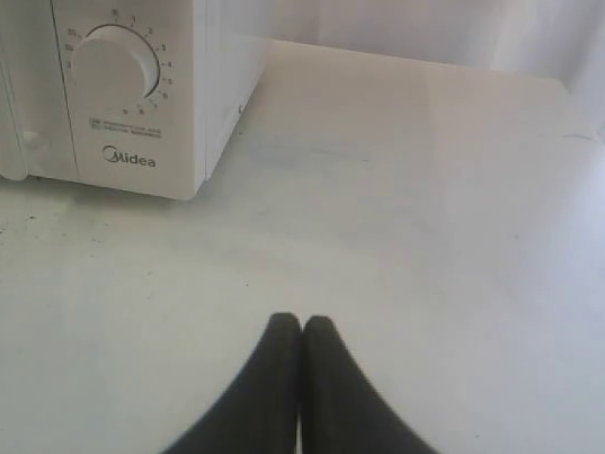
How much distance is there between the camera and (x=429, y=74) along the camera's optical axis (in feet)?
2.159

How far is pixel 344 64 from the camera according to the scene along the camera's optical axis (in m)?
0.668

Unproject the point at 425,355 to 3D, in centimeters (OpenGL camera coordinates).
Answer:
(6.9, -7.2, -31.6)

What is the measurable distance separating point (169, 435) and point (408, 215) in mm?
238

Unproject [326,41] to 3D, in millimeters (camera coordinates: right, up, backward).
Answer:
(31, 247, -729)

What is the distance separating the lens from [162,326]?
0.318 metres

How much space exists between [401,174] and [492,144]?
4.56 inches

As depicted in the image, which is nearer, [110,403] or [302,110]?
[110,403]

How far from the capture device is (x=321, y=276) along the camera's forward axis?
1.187ft

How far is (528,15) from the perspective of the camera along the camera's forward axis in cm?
67.2

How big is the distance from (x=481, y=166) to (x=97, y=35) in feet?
1.096

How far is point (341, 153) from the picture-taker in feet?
1.617

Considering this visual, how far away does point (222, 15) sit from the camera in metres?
0.377

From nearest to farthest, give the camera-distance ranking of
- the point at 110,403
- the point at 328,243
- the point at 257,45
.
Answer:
the point at 110,403 → the point at 328,243 → the point at 257,45

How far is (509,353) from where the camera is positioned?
0.322 metres

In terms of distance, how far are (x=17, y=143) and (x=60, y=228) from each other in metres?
0.062

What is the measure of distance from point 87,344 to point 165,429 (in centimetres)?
7.1

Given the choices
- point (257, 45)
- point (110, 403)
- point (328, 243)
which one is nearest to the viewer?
point (110, 403)

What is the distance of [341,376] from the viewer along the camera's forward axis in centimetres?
9.1

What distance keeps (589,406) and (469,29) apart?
527 millimetres

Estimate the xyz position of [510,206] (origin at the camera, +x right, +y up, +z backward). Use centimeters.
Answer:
(16.6, 1.6, -44.5)
